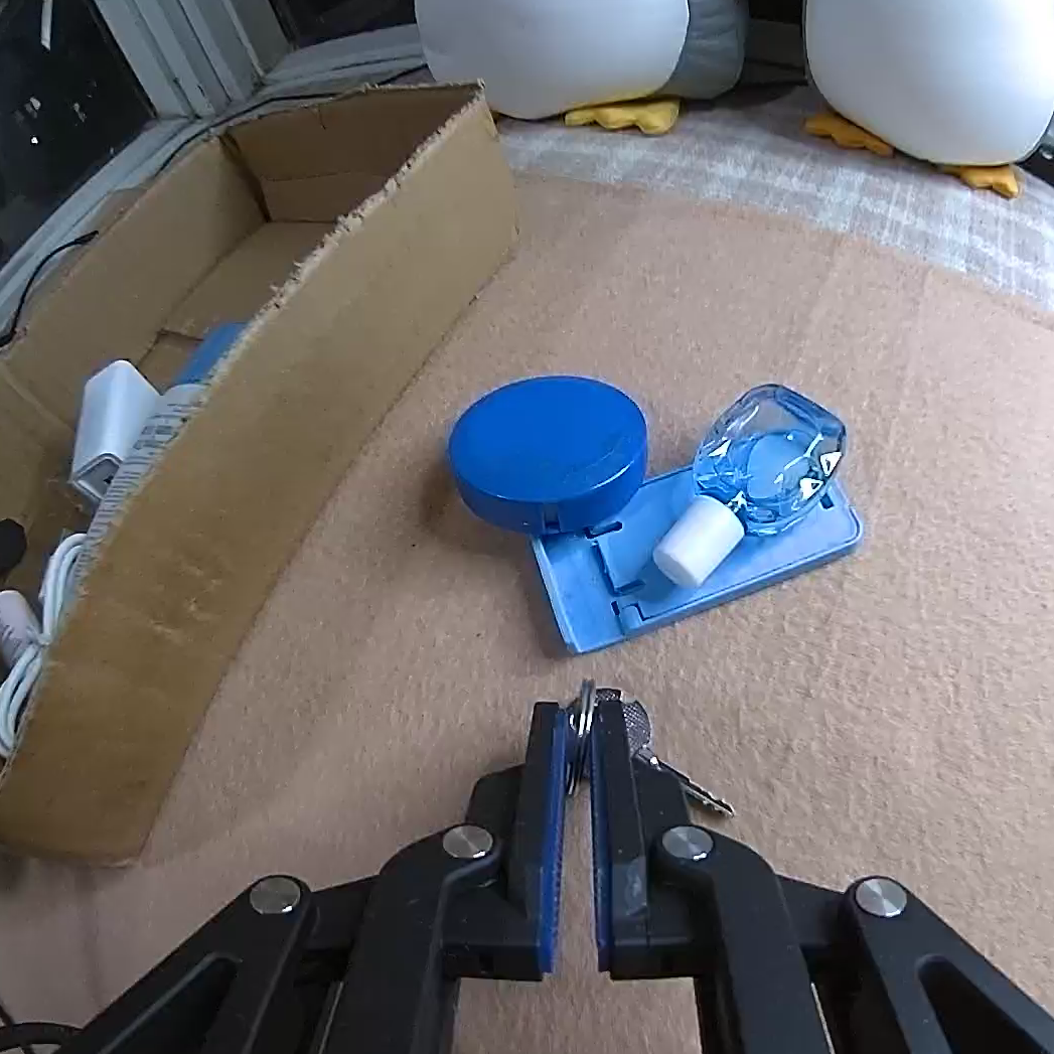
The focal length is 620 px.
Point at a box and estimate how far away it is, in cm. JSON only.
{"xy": [352, 220], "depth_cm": 12.7}
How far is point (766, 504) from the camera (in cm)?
13.1
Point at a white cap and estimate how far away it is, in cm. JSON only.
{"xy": [705, 535], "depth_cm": 12.9}
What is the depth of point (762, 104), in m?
0.248
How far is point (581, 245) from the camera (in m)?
0.204
